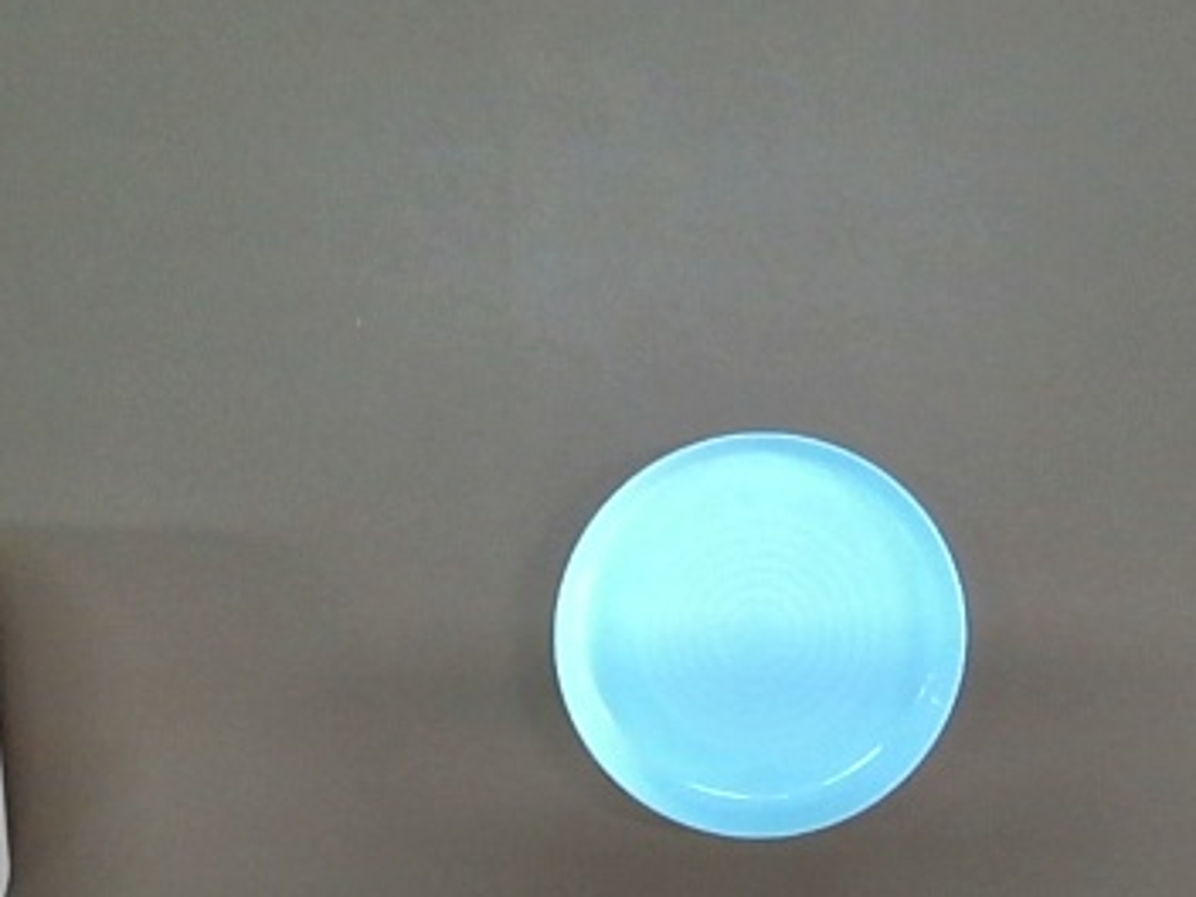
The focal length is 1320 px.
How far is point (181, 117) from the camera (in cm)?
56.4
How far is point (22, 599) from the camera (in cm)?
60.0
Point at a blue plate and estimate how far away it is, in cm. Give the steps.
Position in the image: (759, 630)
Edge pixels: (616, 779), (904, 491)
Size in pixels = √((904 − 616)² + (779 − 491)²) = 407 px
Physical size ≈ 18.4 cm
Distance from the camera = focal length × physical size / size in pixels = 1320 × 18.4 / 407 = 59.7 cm
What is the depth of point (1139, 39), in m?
0.559
